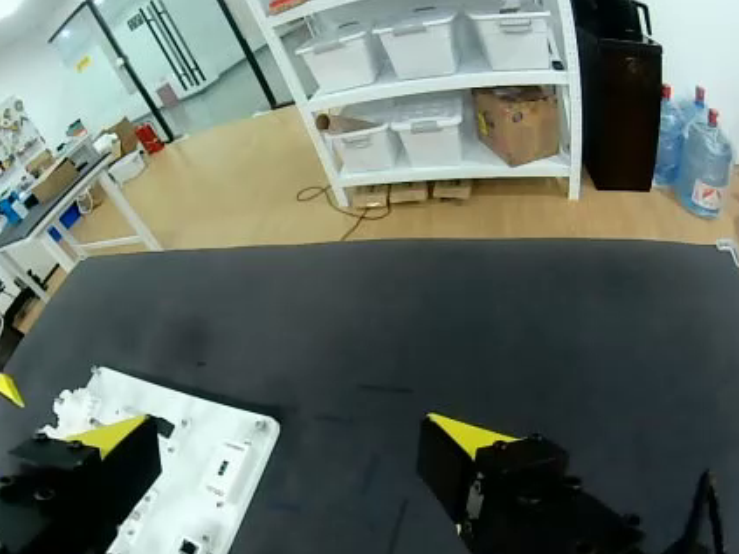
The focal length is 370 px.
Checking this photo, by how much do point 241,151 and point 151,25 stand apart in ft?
5.368

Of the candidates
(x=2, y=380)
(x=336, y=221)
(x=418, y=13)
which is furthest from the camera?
(x=336, y=221)

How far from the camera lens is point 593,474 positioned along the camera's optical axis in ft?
0.652

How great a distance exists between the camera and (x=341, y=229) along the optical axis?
1636 mm

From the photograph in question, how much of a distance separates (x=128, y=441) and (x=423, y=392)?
238 mm

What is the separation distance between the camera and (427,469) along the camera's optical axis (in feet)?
0.339

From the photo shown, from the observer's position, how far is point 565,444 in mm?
221

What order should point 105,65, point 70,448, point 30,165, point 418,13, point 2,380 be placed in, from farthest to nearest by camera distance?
point 105,65, point 30,165, point 418,13, point 2,380, point 70,448

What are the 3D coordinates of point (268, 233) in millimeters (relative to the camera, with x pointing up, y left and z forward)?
(219, 496, 1774)

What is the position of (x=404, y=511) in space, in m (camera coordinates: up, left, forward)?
(-0.161, -0.031, 0.221)

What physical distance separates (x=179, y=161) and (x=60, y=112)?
151.1 centimetres

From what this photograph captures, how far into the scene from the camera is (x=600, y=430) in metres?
0.218

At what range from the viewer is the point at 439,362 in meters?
0.299

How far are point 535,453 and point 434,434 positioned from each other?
0.111 ft

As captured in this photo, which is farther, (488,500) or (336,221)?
(336,221)

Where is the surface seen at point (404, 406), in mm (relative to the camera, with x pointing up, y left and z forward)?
(-101, -30, 279)

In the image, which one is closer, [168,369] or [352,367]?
[352,367]

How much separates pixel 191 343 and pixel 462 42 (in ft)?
4.479

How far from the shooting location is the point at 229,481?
0.235 meters

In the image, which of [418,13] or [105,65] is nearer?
[418,13]

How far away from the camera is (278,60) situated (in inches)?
48.79

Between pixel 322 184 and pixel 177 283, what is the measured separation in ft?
5.119

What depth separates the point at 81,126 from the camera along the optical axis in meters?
2.616
